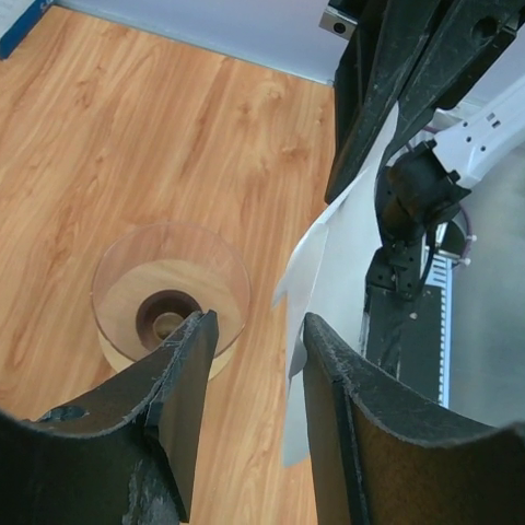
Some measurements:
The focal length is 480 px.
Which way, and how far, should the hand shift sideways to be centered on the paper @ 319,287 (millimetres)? right 19 millimetres
